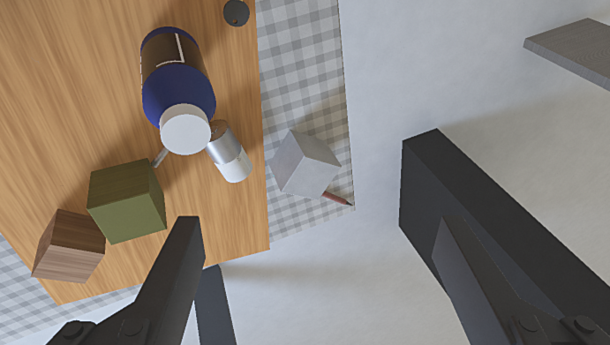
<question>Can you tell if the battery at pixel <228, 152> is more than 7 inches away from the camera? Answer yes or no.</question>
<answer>Yes</answer>
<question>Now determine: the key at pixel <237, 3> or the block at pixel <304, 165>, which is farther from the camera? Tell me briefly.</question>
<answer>The block, by depth.</answer>
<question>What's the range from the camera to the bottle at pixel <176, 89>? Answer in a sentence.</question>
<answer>The bottle at pixel <176, 89> sits about 9.3 inches away.</answer>
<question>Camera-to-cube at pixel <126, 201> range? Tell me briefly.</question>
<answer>Close to 13.2 inches.</answer>
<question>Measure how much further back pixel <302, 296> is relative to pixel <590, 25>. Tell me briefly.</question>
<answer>Estimated 26.5 inches.</answer>
